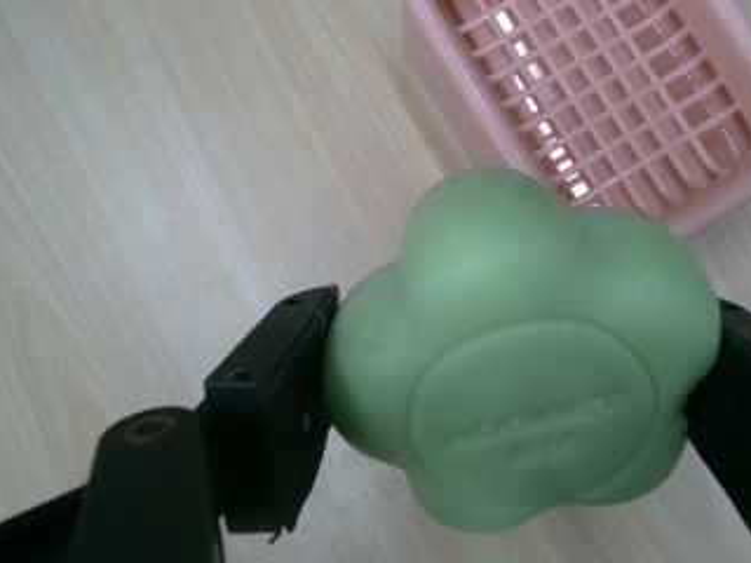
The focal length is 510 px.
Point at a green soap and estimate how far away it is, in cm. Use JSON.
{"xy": [524, 343], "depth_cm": 6.9}
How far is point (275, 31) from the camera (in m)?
0.184
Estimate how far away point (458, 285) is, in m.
0.068
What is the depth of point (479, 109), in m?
0.148
